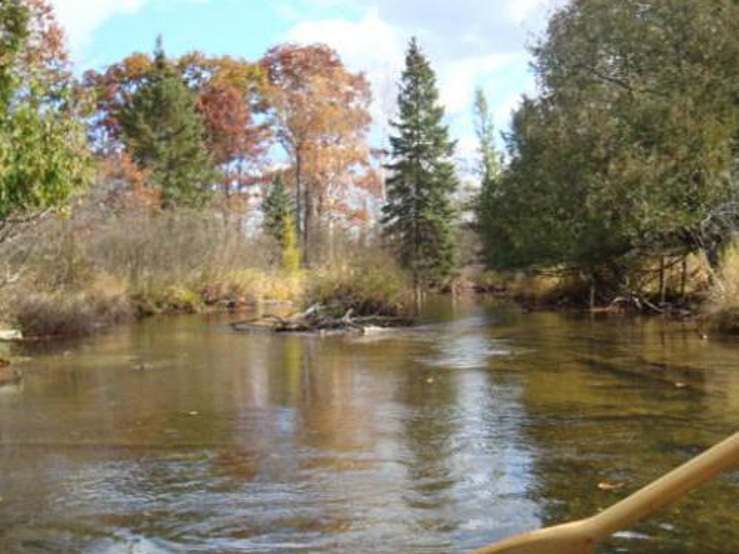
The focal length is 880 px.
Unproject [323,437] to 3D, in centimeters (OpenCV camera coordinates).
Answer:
(-43, 150, 823)

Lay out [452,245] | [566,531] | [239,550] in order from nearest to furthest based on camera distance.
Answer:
[566,531] < [239,550] < [452,245]

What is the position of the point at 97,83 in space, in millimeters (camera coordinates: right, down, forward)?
(-12732, -9031, 41518)

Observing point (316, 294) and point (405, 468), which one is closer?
point (405, 468)

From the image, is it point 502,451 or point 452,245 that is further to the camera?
point 452,245

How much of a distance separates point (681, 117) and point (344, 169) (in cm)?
2341

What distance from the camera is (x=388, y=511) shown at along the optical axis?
19.0 feet

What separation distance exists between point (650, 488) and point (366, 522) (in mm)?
3230

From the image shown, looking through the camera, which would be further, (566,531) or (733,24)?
(733,24)

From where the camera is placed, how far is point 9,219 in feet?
40.3

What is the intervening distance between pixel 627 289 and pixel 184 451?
20.2 m

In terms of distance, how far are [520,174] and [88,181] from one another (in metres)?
22.9

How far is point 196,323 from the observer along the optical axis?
76.7 feet

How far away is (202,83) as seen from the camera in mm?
45155

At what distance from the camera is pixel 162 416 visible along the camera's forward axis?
9.36m

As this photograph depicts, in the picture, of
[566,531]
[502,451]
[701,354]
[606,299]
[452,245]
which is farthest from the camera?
[452,245]

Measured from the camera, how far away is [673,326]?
1875 cm

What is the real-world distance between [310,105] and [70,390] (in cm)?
3236

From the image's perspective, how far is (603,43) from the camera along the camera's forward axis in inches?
953

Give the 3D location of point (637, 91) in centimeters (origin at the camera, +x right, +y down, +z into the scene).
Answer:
(696, -483, 2288)

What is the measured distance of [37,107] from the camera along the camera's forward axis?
27.3 ft

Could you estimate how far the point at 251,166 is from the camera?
45.2 metres

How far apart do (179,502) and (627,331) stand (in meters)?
13.8
